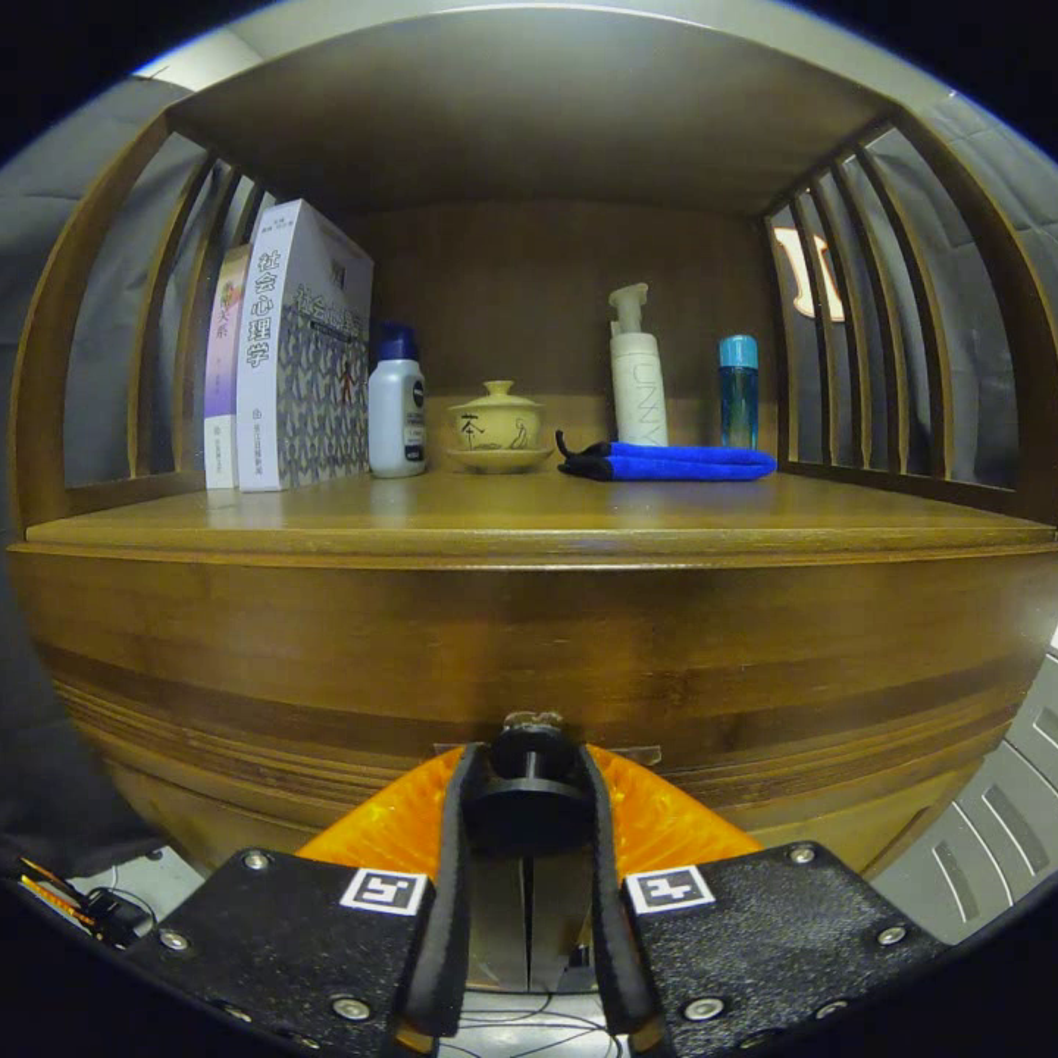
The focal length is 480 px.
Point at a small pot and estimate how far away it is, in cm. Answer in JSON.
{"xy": [494, 420], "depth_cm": 34.7}
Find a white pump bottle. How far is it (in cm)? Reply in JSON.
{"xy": [632, 347], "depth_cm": 36.9}
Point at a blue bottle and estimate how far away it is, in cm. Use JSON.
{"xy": [736, 347], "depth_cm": 34.8}
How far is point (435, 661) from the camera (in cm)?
14.1
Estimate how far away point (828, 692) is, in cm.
13.6
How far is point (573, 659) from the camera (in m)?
0.138
